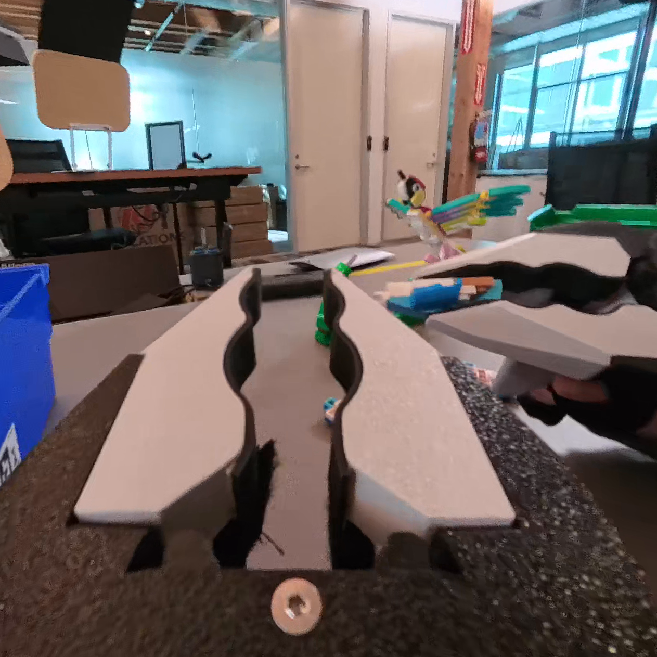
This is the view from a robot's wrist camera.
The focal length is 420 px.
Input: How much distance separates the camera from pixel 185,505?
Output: 0.064 m
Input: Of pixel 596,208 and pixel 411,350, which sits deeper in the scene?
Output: pixel 596,208
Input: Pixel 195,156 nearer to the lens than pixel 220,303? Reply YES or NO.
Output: NO
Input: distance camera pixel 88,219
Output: 2.446 m
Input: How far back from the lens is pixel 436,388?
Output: 0.089 m
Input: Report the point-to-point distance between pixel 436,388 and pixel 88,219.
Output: 2.885 m
